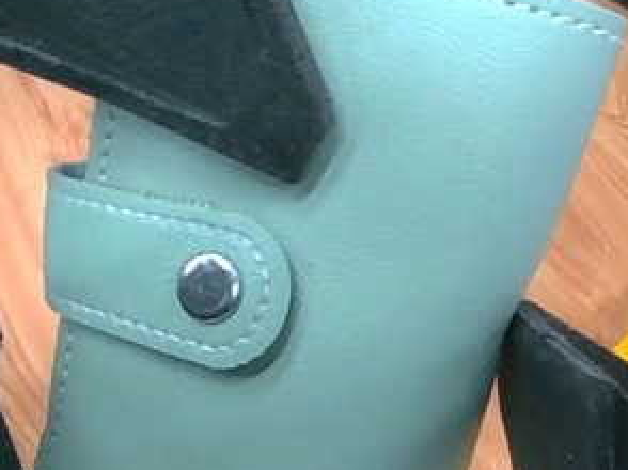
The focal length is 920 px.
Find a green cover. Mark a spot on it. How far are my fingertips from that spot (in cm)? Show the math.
Where the fingertips would meet: at (245, 323), depth: about 14.9 cm
Green cover: at (255, 451), depth: about 13.0 cm
Ahead = object depth - fingertip depth = 13.0 - 14.9 = -1.9 cm
Right of the fingertips: about 0.2 cm
Down from the fingertips: about 1.6 cm
Straight-line distance = sqrt(ahead^2 + right^2 + down^2) = sqrt((-1.9)^2 + 0.2^2 + 1.6^2) = 2.5 cm
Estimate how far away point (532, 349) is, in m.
0.128
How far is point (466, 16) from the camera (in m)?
0.117
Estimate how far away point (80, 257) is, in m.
0.131
